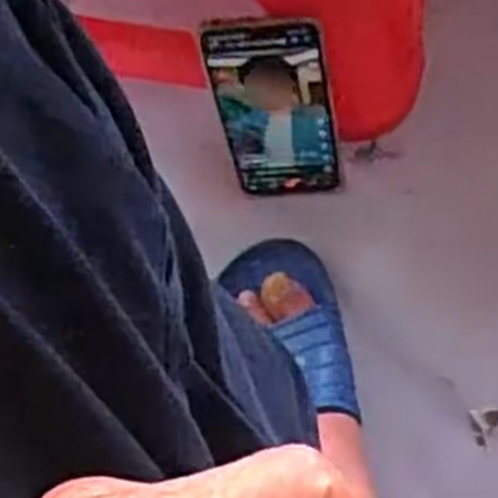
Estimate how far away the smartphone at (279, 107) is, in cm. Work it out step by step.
Opposite edges: (256, 18), (284, 193)
Real size across the line of sight ≈ 11.7 cm
Size in pixels = √((284 − 256)² + (193 − 18)²) = 177 px
Focal length ≈ 1000 px
Depth = focal length × real size / size in pixels = 1000 × 11.7 / 177 = 66.1 cm
